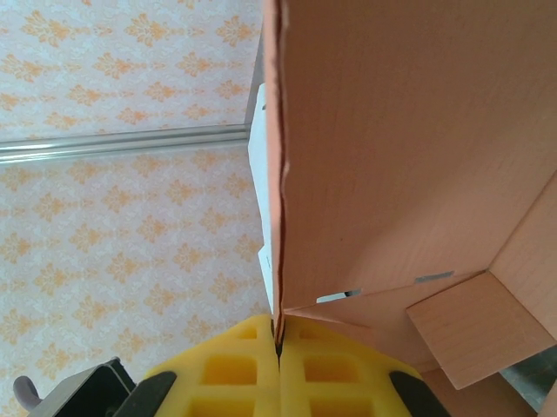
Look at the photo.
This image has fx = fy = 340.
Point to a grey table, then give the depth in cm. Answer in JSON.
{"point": null, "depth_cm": null}

